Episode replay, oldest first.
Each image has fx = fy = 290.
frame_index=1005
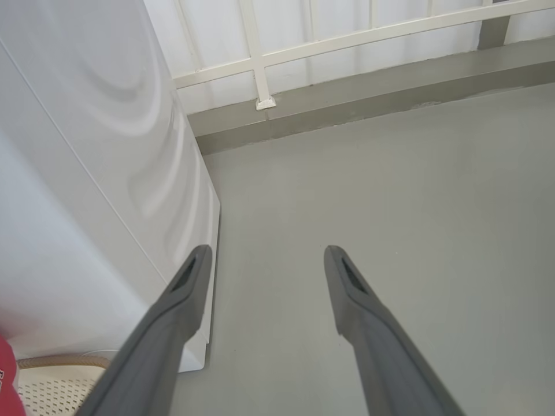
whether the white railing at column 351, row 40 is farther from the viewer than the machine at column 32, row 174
Yep.
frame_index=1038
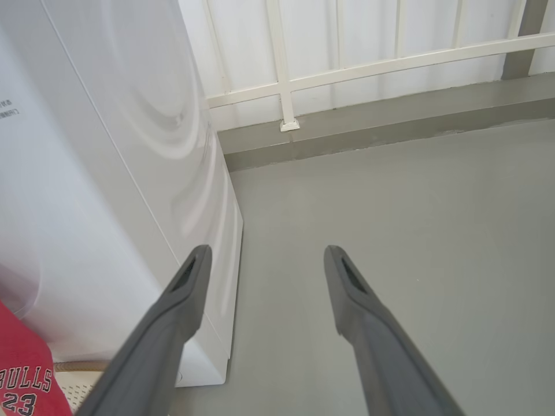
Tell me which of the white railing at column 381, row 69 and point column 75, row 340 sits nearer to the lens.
Point column 75, row 340.
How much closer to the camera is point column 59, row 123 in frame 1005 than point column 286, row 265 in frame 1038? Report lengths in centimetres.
43.5cm.
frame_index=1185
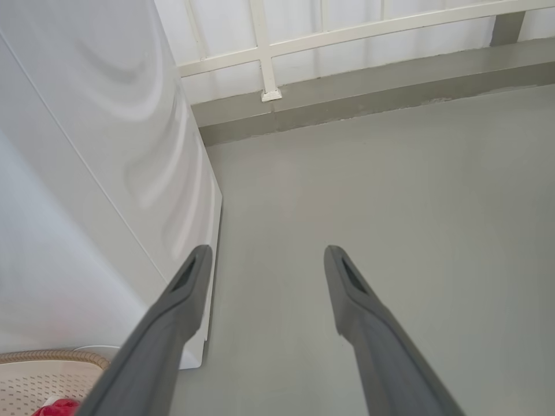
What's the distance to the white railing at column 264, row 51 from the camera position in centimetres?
~100.8cm.
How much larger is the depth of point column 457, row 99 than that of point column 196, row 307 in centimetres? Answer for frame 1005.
~94.9cm.
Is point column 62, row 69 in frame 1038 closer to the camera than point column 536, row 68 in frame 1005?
Yep.
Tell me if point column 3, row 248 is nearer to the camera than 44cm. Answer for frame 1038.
Yep.
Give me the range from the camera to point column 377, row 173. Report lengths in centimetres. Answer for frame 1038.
~92.3cm.
